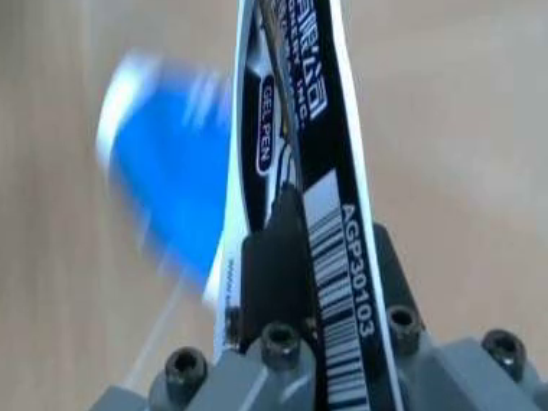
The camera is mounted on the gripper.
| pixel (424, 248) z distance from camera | 304 mm |
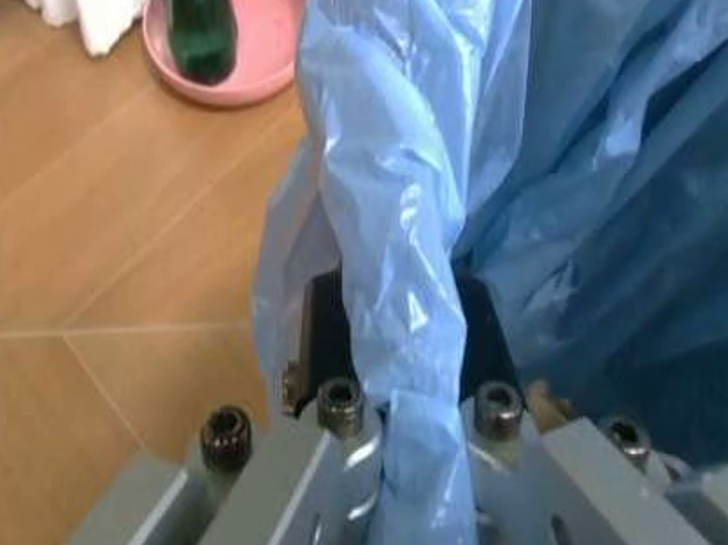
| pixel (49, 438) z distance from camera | 454 mm |
